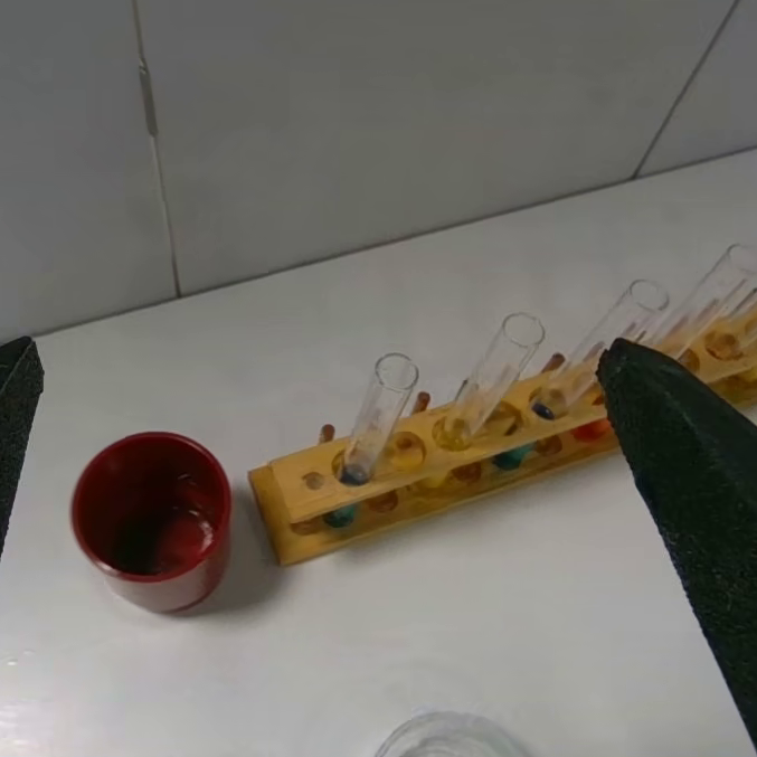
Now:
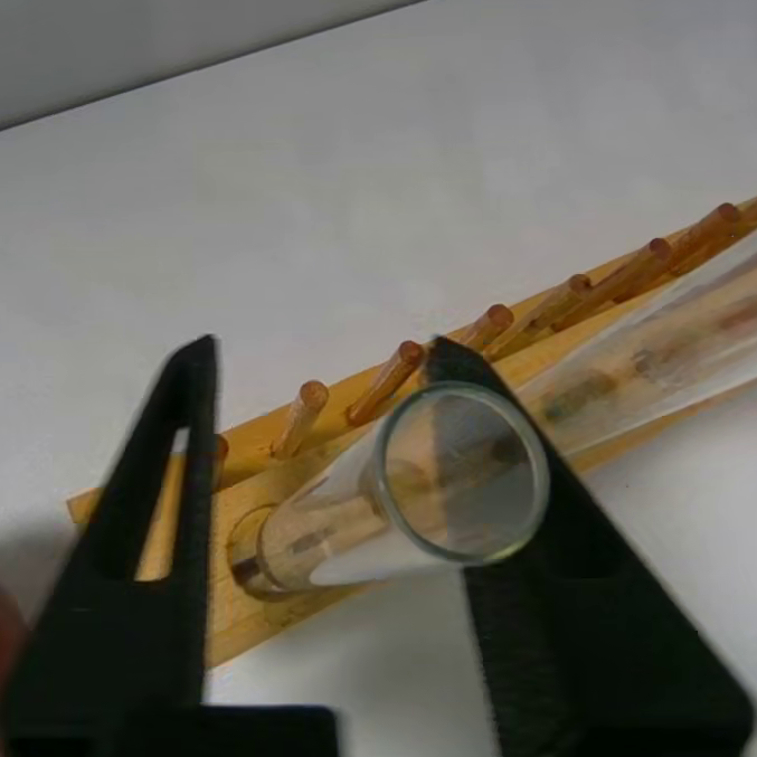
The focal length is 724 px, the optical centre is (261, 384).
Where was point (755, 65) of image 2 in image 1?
[675, 265]
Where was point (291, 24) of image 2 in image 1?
[383, 236]
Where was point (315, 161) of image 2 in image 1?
[393, 311]
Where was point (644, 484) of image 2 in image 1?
[575, 499]
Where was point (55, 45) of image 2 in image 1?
[257, 247]
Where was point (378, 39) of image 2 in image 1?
[435, 245]
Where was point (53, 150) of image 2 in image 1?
[248, 299]
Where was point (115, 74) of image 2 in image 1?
[285, 261]
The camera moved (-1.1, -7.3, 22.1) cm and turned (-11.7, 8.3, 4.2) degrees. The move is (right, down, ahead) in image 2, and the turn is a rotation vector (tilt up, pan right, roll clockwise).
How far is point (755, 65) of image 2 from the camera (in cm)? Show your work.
In image 1: (675, 265)
Lens distortion: small
With the camera's turn undone = (675, 265) rotated by (11.7, -8.3, -4.2) degrees = (550, 93)
Disparity in x = 550 − 755 = -205 px
Pixels from centre = 550 − 261 = 289 px
Depth = (focal length × move right − pixels from centre × move ahead) / disparity = (724 × (-1.1) − 289 × 22.1) / (-205) = (-796.4 − 6386.9) / (-205) = -7183.3 / (-205) = 35.0 cm
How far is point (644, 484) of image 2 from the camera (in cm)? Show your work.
In image 1: (575, 499)
Lens distortion: small
With the camera's turn undone = (575, 499) rotated by (11.7, -8.3, -4.2) degrees = (457, 330)
Disparity in x = 457 − 644 = -187 px
Pixels from centre = 457 − 261 = 196 px
Depth = (focal length × move right − pixels from centre × move ahead) / disparity = (724 × (-1.1) − 196 × 22.1) / (-187) = (-796.4 − 4331.6) / (-187) = -5128 / (-187) = 27.4 cm
